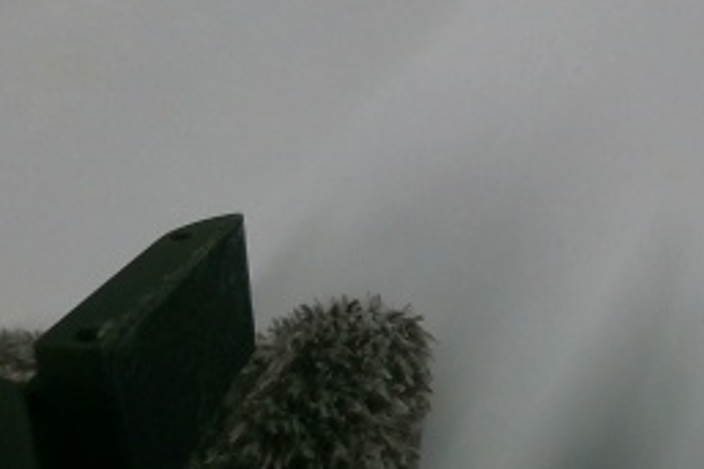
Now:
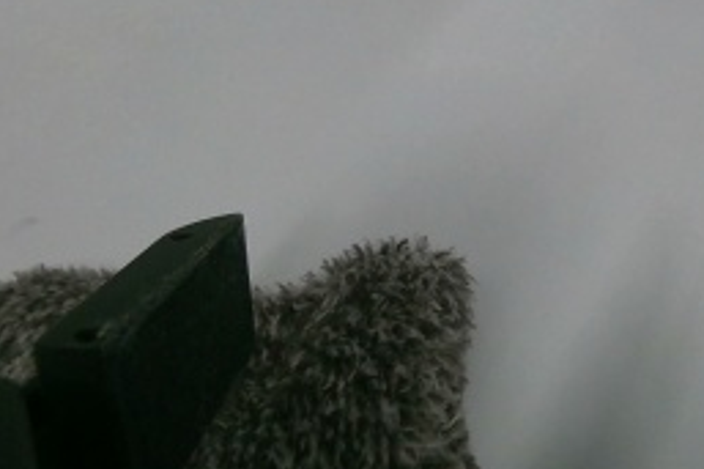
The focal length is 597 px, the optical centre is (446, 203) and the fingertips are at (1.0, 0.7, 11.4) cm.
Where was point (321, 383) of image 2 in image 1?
[257, 464]
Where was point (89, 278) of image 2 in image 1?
[20, 342]
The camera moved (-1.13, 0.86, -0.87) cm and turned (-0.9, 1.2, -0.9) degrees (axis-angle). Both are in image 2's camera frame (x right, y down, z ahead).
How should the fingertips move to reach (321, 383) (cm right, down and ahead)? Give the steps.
In image 1: (257, 464)
Lens distortion: small
Corrected for the turn = (257, 464) rotated by (0.9, -1.2, 0.9) degrees = (240, 452)
Shift in x = 240 - 321 = -81 px
Pixels from centre = 240 - 446 = -206 px
Depth = (focal length * move right - pixels from centre * move ahead) / shift = (597 * (-1.13) - (-206) * (-0.87)) / (-81) = (-674.61 - 179.22) / (-81) = -853.83 / (-81) = 10.5 cm
Right of the camera = (x - centre x) * depth / focal length = (321 - 446) * 10.5 / 597 = -2.2 cm
Down from the camera = (y - centre y) * depth / focal length = (383 - 203) * 10.5 / 597 = 3.2 cm
From the fingertips = (right, down, depth) - fingertips = (-2.2, 3.2, 10.5) - (1.0, 0.7, 11.4) = (-3.2, 2.5, -0.9) cm
Is that point where the fingertips would close? no
